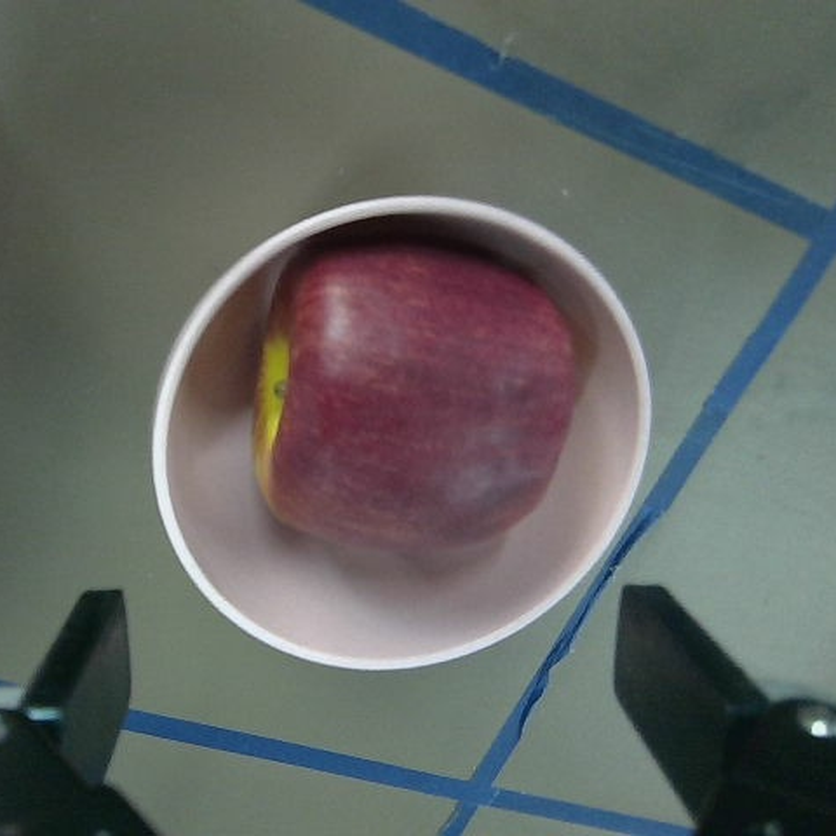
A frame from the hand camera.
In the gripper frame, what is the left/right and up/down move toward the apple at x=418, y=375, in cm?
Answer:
1.2 right, 4.1 up
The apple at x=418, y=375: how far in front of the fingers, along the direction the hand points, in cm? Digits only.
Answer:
3.4
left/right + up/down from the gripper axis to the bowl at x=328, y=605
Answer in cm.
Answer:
0.8 left, 2.8 down
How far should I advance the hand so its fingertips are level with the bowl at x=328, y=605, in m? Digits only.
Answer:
0.063
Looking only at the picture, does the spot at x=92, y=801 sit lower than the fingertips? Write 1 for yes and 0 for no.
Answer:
1
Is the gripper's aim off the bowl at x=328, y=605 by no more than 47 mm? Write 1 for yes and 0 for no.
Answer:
1
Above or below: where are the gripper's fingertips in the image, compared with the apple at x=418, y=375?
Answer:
below
